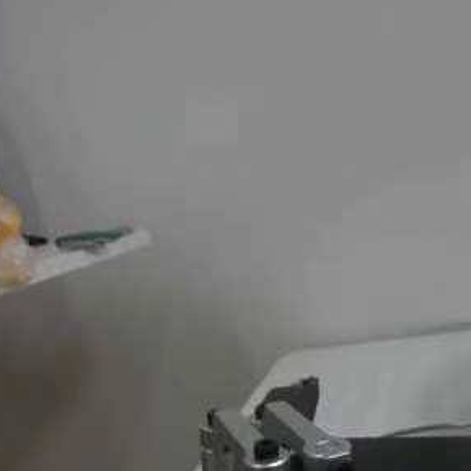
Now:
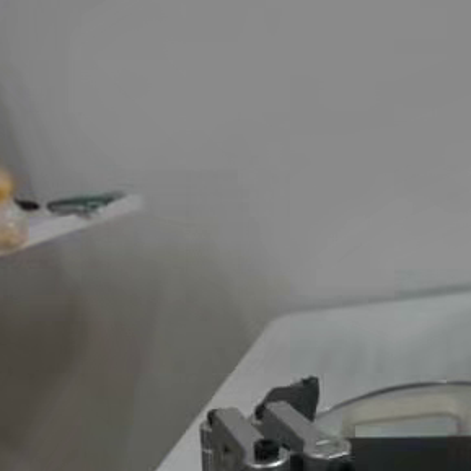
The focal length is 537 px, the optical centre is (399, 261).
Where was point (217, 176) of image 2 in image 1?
[226, 212]
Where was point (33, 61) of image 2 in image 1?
[47, 98]
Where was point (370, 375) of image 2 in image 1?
[382, 417]
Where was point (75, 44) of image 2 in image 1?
[89, 82]
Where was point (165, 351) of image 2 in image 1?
[169, 389]
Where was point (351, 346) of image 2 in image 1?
[361, 386]
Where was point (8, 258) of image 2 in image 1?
[14, 295]
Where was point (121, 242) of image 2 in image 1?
[128, 278]
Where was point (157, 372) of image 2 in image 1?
[160, 411]
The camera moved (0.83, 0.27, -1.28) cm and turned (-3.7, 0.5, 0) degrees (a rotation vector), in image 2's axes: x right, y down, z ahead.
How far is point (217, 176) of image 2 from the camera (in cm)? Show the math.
Same point in image 1: (226, 212)
Lens distortion: small
Without the rotation = (226, 212) rotated by (3.7, -0.5, 0) degrees = (219, 177)
Disparity in x = 219 - 217 = 2 px, too small to triangulate
Estimated depth: about 75.3 cm
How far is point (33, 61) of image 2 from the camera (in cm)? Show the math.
Same point in image 1: (47, 98)
Lens distortion: too large to triangulate
Estimated depth: about 73.1 cm
